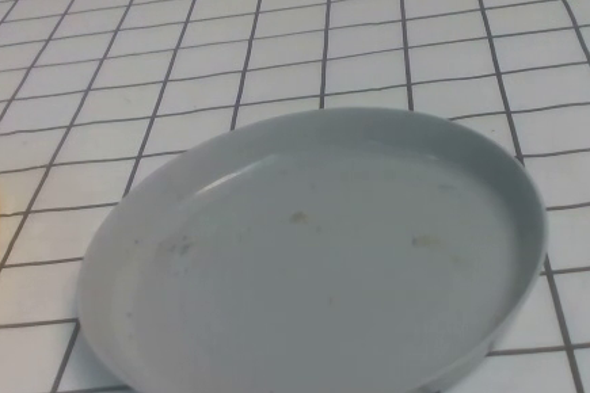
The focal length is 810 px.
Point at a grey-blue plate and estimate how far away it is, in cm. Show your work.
Position in the image: (308, 279)
Endpoints: (80, 271), (537, 271)
Apparent size = 537 - 80 = 457 px
Physical size: about 18.2 cm
Distance = focal length * physical size / apparent size = 810 * 18.2 / 457 = 32.3 cm
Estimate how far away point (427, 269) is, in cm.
33.0
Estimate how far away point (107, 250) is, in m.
0.35
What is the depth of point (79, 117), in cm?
45.5
